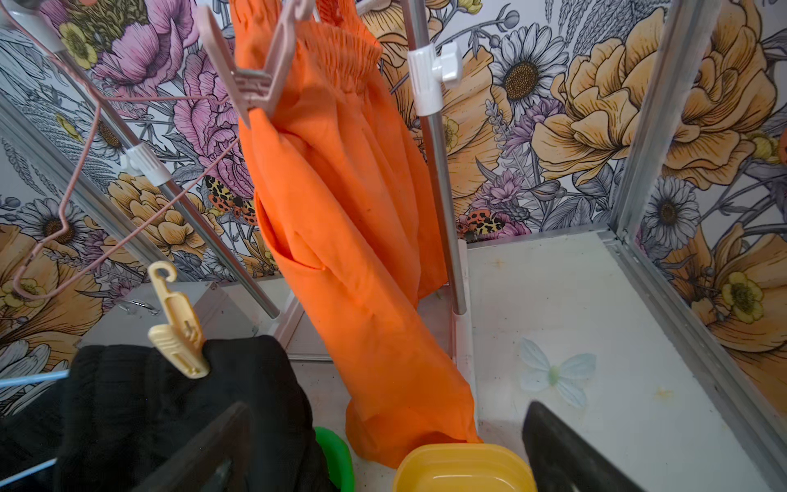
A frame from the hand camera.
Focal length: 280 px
Query: If the hand sits mid-frame, which side of it, left or right, has more room to spare because of the cream clothespin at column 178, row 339?
Result: right
Query: Should a centred tool travel away from or towards the right side of the frame to grab the cream clothespin?
Result: away from
